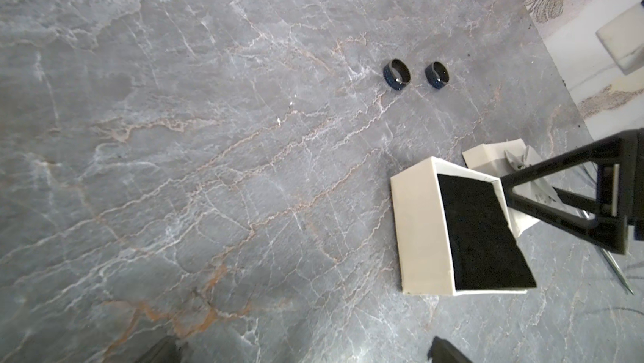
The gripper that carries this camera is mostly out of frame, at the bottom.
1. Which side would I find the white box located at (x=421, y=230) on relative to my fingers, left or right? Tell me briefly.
From what I can see, right.
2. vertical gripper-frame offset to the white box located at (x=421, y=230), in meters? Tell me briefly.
Approximately 0.009 m up.
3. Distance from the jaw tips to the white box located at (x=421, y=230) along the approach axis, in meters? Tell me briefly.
0.062 m ahead.
